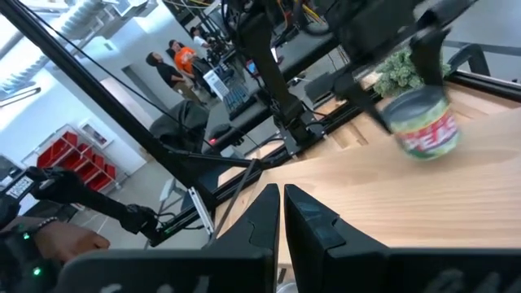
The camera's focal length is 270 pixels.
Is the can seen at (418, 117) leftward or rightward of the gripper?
right

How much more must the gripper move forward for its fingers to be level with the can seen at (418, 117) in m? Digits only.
0.168

